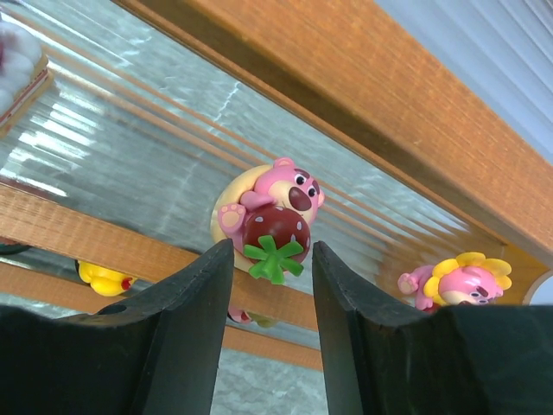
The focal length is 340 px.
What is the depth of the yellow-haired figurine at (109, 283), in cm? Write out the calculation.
Physical size ≈ 3.4 cm
Opposite edges: (78, 274), (129, 289)
Size in pixels = sqrt((129 - 78)^2 + (289 - 274)^2) = 53 px
Depth = focal length * physical size / size in pixels = 340 * 3.4 / 53 = 21.8 cm
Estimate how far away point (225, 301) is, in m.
0.12
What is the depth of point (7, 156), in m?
0.26
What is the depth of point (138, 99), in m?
0.32
